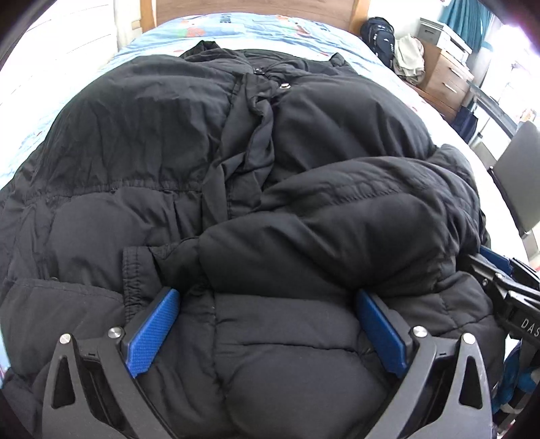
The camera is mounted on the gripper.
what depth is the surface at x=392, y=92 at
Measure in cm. 39.2 centimeters, roughly.
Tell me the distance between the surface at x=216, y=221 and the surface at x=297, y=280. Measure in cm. About 5.7 centimeters apart.
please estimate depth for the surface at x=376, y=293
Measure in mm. Estimated at 101 millimeters.
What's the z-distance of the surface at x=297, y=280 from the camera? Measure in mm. Maybe 97 millimeters.
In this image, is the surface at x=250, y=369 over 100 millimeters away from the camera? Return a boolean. False
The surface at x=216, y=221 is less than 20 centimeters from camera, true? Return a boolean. True
